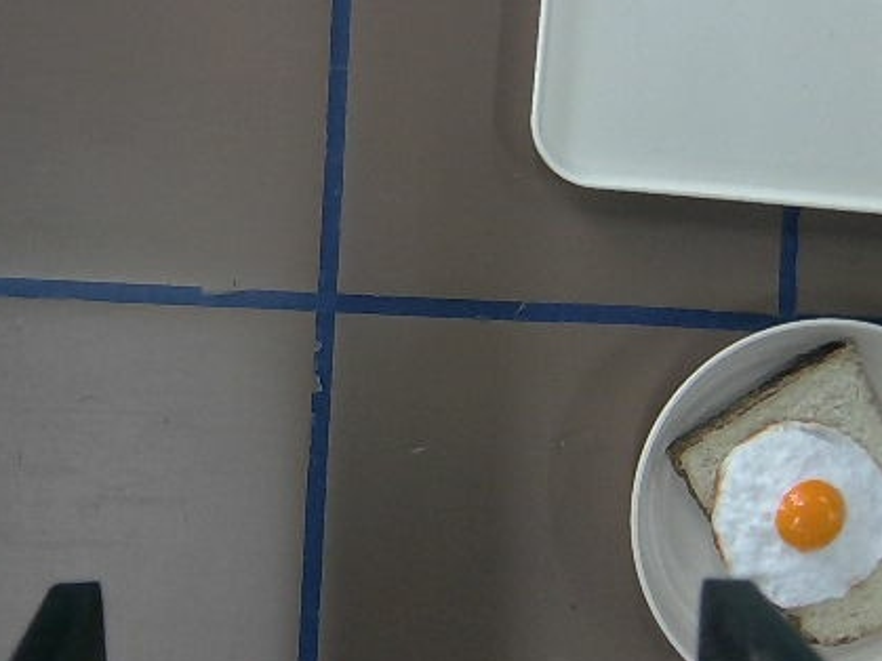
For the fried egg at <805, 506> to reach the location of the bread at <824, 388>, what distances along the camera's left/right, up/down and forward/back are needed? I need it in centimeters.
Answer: Right 1.6 cm, up 5.6 cm and forward 1.3 cm.
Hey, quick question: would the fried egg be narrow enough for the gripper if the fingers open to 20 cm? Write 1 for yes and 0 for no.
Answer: 1
